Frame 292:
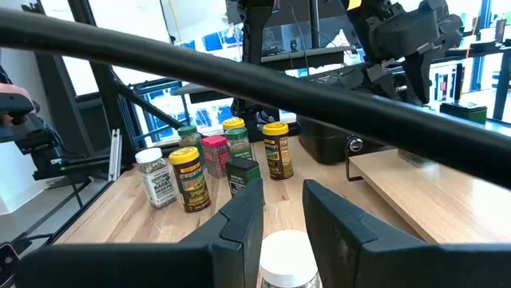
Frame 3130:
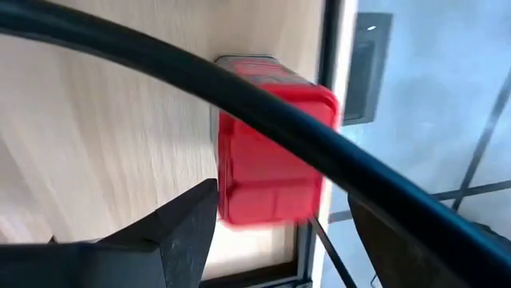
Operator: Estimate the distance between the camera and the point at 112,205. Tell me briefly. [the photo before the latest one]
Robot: About 53.1cm.
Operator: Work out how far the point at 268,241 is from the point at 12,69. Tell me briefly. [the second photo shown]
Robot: Roughly 27.0cm.
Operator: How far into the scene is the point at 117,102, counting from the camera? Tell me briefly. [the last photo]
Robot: 15.3cm, roughly.
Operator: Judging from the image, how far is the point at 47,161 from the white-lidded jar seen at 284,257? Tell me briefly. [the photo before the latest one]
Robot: The distance is about 85.8cm.
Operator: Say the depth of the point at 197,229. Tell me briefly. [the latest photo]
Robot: 8.1cm or so.
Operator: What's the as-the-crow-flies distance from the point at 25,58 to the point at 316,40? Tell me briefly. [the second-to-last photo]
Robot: Approximately 267.4cm.
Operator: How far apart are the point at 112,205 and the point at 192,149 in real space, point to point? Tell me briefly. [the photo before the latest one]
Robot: My estimate is 24.1cm.
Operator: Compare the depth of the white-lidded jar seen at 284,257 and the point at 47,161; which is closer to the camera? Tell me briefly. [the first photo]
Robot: It's the white-lidded jar seen at 284,257.
